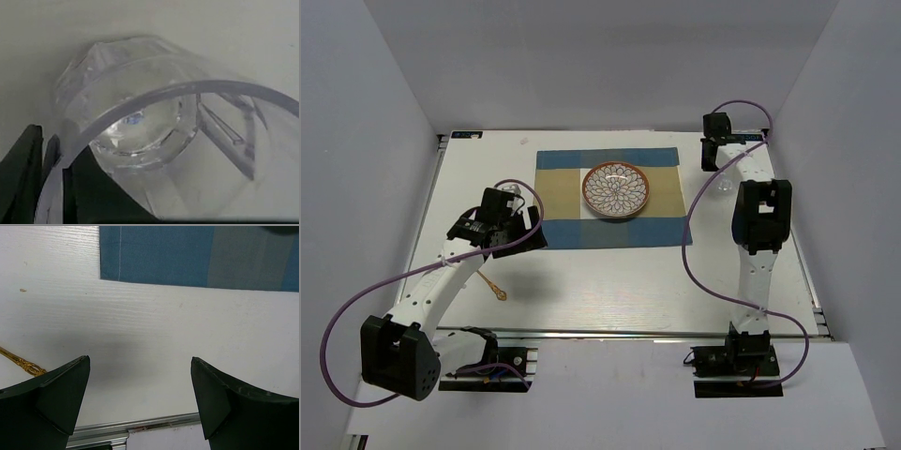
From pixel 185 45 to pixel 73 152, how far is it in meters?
0.112

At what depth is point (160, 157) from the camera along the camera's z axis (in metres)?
0.217

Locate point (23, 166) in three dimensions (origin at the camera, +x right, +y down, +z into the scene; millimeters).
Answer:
(-30, 13, 102)

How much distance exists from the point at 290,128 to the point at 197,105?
0.057 meters

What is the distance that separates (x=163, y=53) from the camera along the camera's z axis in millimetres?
207

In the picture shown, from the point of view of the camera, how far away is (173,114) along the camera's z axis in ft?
0.702

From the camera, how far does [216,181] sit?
23.2 cm

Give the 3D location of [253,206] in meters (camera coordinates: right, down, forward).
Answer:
(0.053, 0.049, 0.246)

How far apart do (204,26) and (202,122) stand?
4.6 centimetres

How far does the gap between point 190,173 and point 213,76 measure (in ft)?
0.160

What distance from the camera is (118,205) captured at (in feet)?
0.275

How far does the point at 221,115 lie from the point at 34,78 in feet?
0.303

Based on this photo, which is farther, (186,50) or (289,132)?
(289,132)

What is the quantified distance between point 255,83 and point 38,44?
0.109 meters

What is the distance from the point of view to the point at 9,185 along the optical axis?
9.1 cm

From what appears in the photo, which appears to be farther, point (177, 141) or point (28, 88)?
point (177, 141)

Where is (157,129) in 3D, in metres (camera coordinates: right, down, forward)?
(0.003, 0.008, 0.213)

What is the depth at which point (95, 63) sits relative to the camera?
194 mm

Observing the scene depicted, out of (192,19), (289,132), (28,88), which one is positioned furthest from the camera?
(289,132)

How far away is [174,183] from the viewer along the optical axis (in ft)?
0.732

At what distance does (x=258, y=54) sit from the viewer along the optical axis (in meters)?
0.230

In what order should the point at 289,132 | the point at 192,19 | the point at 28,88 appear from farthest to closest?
the point at 289,132 > the point at 192,19 > the point at 28,88
